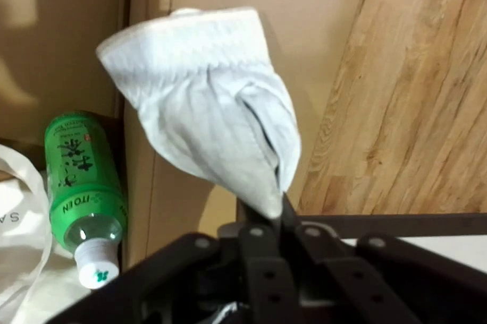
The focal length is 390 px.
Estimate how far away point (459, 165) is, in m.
1.242
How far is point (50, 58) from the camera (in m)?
0.397
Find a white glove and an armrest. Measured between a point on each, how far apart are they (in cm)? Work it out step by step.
White glove: pixel (212, 109), depth ≈ 14.9 cm
Armrest: pixel (183, 205), depth ≈ 23.3 cm
Gap across the image ≈ 4.4 cm
Depth gap = 23.3 - 14.9 = 8.4 cm
Total distance = √(gap across the image² + depth gap²) = √(4.4² + 8.4²) = 9.5 cm
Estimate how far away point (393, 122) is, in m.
1.101
